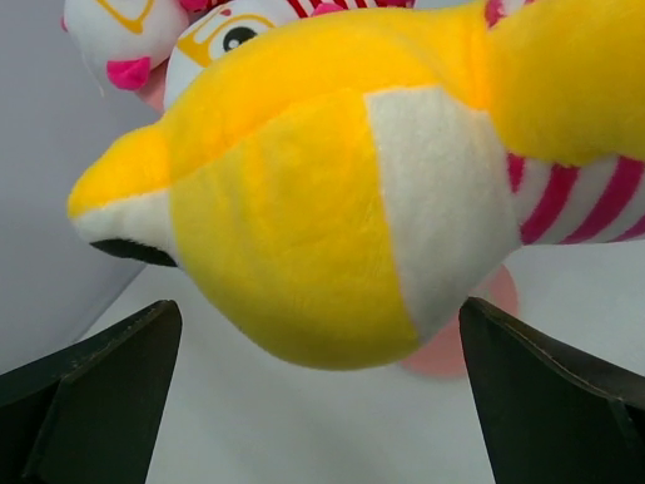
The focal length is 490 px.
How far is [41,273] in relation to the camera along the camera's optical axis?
78.0 cm

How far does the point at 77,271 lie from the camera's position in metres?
0.82

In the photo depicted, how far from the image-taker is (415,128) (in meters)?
0.09

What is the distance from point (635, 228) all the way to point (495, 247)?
0.04m

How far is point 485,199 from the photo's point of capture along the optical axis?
99mm

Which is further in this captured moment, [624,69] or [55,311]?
[55,311]

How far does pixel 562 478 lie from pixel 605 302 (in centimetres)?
53.9

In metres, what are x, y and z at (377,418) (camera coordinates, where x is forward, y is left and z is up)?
(0.581, -0.066, -0.210)

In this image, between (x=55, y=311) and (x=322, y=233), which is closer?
(x=322, y=233)

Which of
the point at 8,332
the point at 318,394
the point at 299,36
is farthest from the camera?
the point at 8,332

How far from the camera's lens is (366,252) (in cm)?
9.2

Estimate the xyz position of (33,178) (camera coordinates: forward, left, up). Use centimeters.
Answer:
(70.9, 42.6, 9.3)

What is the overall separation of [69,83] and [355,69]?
0.73 meters

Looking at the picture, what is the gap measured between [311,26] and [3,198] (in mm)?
747

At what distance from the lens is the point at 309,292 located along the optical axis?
96 mm

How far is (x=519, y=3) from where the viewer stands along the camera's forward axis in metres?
0.10

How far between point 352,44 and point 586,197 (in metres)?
0.06

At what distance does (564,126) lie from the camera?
0.09m

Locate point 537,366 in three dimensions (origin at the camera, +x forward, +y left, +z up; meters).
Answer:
(0.095, -0.042, -0.024)

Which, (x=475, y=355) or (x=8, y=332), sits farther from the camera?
(x=8, y=332)

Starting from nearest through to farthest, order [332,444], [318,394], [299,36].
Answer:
[299,36], [332,444], [318,394]

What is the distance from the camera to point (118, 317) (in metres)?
0.84

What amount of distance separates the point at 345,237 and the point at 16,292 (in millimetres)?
836
